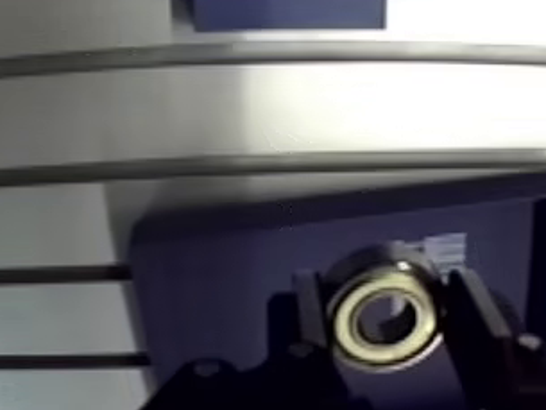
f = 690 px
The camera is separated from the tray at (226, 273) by 31.5 cm.
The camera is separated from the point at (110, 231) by 30.9 cm.
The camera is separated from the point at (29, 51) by 27.4 cm.
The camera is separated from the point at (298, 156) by 30.9 cm.
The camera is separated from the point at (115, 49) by 28.3 cm.
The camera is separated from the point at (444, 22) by 28.5 cm.
